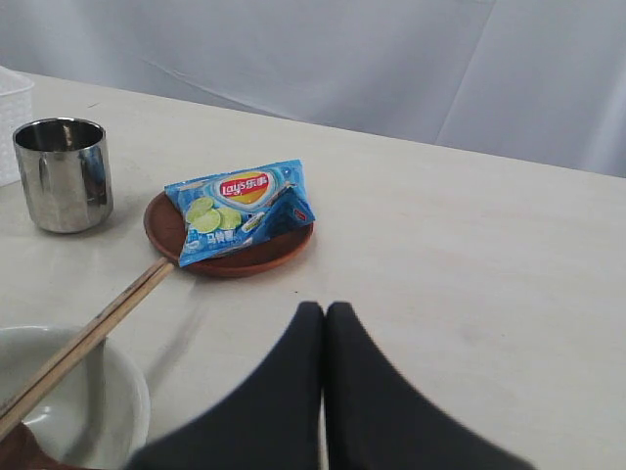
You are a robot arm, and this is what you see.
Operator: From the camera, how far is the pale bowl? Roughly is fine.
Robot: about 0.27 m
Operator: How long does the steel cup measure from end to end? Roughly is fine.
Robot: about 0.10 m
